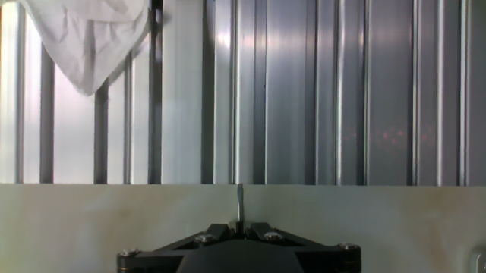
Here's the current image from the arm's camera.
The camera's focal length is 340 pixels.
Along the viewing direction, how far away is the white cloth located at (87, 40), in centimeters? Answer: 25.4cm
